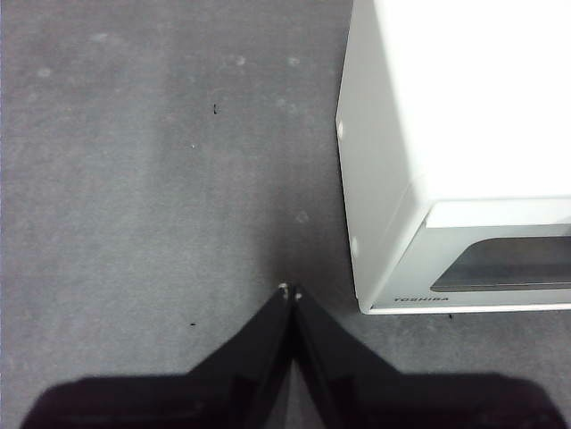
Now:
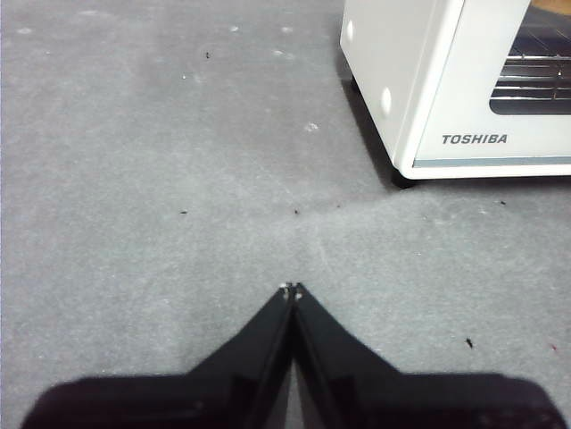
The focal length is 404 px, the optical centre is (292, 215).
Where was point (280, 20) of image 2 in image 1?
[288, 44]
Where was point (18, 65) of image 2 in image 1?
[45, 130]
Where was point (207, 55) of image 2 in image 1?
[214, 110]
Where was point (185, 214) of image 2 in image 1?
[194, 325]
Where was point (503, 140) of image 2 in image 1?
[446, 299]
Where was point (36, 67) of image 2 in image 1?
[61, 133]
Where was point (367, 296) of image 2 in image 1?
hidden
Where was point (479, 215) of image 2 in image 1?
[426, 331]
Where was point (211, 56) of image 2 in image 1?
[218, 111]
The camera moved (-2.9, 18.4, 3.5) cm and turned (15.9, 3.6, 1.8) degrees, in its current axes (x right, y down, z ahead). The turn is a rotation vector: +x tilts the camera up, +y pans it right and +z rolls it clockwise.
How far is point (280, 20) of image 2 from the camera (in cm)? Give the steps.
Same point in image 1: (288, 44)
Lens distortion: small
Without the rotation = (288, 44) rotated by (-15.9, -3.6, -1.8) degrees = (260, 165)
Disparity in y = 165 − 20 = 145 px
Pixels from centre = 165 − 215 = -50 px
Depth = (focal length × move down − pixels from centre × move ahead) ÷ disparity = (404 × 18.4 − (-50) × 3.5) ÷ 145 = (7433.6 − (-175)) ÷ 145 = 7608.6 ÷ 145 = 52.5 cm
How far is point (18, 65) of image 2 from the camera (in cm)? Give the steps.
Same point in image 1: (45, 130)
Lens distortion: small
Without the rotation = (45, 130) rotated by (-15.9, -3.6, -1.8) degrees = (12, 251)
Disparity in y = 251 − 65 = 186 px
Pixels from centre = 251 − 215 = 36 px
Depth = (focal length × move down − pixels from centre × move ahead) ÷ disparity = (404 × 18.4 − 36 × 3.5) ÷ 186 = (7433.6 − 126) ÷ 186 = 7307.6 ÷ 186 = 39.3 cm
